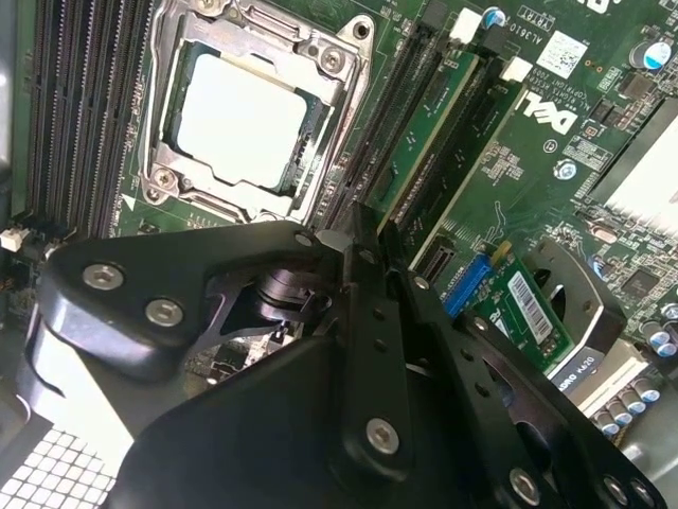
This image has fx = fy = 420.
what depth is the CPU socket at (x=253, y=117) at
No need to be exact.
16 cm
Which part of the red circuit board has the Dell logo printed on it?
The circuit board with the Dell logo is green, not red, and the logo is near the upper right of the photo.
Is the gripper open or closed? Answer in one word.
Closed
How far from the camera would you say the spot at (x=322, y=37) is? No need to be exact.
14 cm
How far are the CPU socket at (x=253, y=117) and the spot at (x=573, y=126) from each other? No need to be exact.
12 cm
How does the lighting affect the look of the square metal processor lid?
The lid is overexposed and looks almost pure white, with no surface detail visible.
